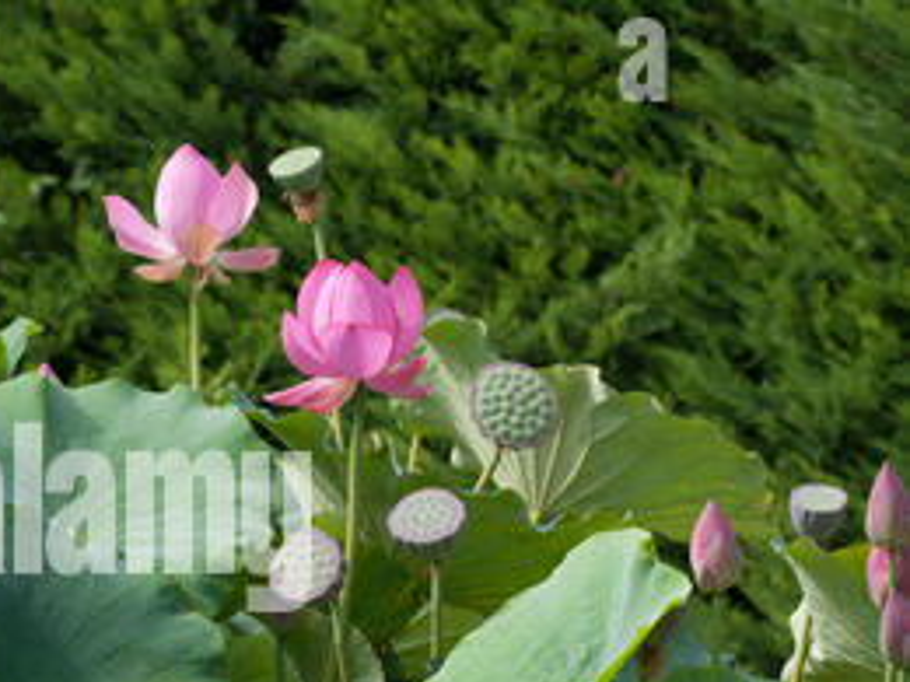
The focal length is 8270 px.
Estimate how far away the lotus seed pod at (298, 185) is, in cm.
967.1
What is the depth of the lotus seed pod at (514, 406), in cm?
930.8
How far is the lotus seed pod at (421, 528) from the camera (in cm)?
901.0
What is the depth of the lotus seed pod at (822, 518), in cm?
929.3
